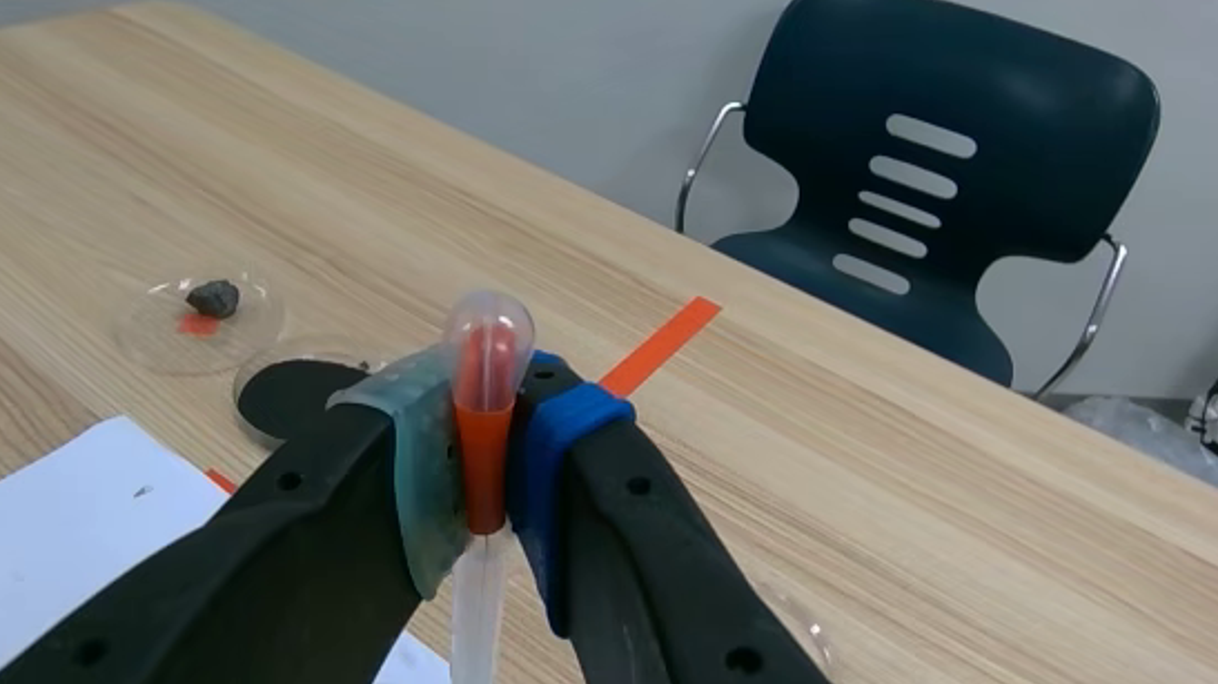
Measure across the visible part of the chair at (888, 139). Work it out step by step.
Physical size ≈ 45.2 cm
Opposite edges: (755, 76), (1099, 240)
Size in the image = √((1099 - 755)² + (240 - 76)²) = 381 px
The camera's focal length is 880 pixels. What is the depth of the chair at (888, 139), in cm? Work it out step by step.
Distance from the camera = focal length · physical size / size in the image = 880 · 45.2 / 381 = 104.4 cm
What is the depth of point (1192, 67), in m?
1.235
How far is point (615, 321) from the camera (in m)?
0.567
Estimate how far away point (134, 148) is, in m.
0.645
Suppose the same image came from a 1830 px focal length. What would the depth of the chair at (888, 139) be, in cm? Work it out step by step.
Distance from the camera = focal length · physical size / size in the image = 1830 · 45.2 / 381 = 217.1 cm
